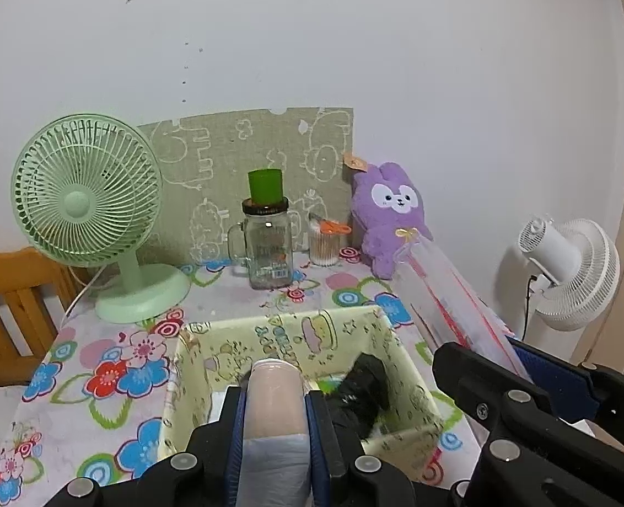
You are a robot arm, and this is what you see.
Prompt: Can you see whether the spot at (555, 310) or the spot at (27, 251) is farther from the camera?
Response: The spot at (555, 310).

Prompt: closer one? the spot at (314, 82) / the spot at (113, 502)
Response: The spot at (113, 502).

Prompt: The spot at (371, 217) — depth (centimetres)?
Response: 58.7 cm.

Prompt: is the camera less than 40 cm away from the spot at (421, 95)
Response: No.

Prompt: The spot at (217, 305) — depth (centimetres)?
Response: 50.4 cm.

